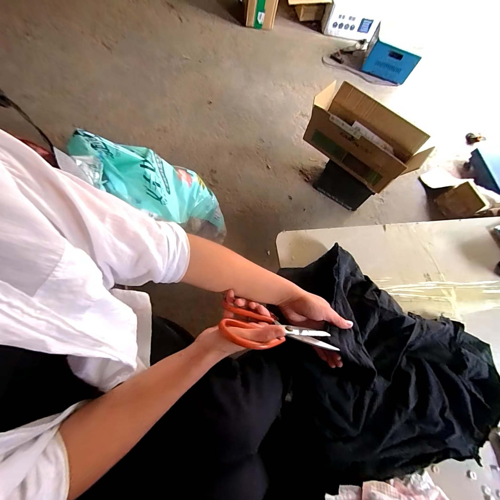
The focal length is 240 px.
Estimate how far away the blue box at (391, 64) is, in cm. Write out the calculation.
Endpoints: (366, 53), (412, 71)
Real span ≈ 27.3 cm
Span in the image = √((412 - 366)² + (71 - 53)²) = 49 px
Distance = focal length · real span / span in the image = 240 · 27.3 / 49 = 133.7 cm
